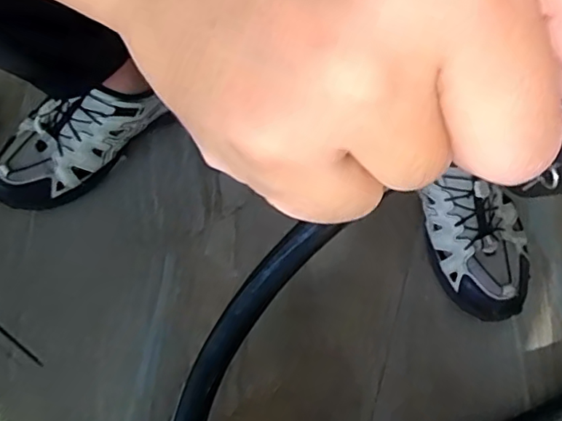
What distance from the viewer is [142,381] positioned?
60.5cm

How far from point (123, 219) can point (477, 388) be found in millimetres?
437

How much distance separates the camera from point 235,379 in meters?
0.60

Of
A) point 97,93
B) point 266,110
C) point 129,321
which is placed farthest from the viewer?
point 129,321

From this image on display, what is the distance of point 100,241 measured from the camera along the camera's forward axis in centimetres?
65.5

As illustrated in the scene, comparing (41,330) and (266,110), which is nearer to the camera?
(266,110)

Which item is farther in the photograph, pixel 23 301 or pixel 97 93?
pixel 23 301

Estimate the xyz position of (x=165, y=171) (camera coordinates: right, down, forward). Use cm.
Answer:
(-13.9, -4.9, 67.1)

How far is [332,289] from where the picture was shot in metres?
0.62

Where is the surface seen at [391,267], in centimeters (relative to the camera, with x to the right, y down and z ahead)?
(12.5, 6.4, 61.6)

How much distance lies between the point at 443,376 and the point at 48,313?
17.10 inches

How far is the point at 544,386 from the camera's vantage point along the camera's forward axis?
577mm

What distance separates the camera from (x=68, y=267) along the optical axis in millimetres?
649

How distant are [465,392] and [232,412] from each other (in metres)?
0.24

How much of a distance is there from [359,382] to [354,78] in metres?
0.55

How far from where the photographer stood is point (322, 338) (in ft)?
1.99

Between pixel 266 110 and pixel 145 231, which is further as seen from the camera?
pixel 145 231

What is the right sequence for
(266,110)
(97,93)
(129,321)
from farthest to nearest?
1. (129,321)
2. (97,93)
3. (266,110)

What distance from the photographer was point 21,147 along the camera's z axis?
2.037 feet

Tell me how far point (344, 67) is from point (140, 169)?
0.62 m

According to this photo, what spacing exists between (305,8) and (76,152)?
0.57 meters

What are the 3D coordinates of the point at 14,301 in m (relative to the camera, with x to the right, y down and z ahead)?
(-0.293, 0.098, 0.636)

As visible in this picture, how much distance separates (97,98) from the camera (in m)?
0.57
